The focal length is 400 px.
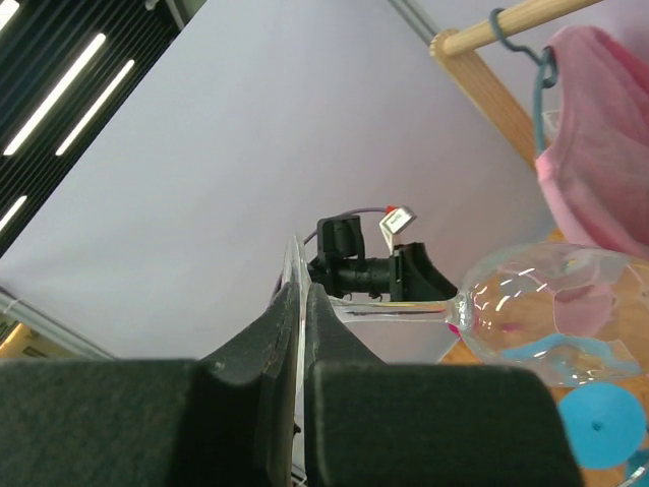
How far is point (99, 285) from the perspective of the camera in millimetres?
872

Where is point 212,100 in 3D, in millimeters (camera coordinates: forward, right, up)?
(835, -239, 305)

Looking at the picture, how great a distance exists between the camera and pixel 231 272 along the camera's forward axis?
3.028ft

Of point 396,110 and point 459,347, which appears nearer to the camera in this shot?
point 396,110

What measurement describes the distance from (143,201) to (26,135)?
2.88 metres

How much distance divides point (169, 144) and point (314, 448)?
2.955 ft

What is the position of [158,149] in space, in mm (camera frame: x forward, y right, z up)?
(836, -354, 199)

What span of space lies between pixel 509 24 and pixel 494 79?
167 millimetres

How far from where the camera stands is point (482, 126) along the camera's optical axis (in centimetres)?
96.3

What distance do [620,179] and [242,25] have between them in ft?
2.40

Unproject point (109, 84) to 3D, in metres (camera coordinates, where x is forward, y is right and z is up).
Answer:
(3.071, -1.697, 1.251)

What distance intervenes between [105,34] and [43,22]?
47.4cm

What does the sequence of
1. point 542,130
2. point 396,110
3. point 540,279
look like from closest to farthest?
point 540,279 < point 542,130 < point 396,110

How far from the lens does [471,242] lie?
40.29 inches

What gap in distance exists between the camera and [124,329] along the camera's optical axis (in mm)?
902

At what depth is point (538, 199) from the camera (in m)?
1.04

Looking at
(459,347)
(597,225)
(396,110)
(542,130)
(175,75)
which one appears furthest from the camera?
(459,347)

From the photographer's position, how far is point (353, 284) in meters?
0.64

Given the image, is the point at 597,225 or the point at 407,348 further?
the point at 407,348

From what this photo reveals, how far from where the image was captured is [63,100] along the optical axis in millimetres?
2937

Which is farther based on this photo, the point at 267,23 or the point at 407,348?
the point at 407,348

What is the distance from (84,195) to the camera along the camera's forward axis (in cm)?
82.8

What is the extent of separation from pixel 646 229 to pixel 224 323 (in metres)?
0.81
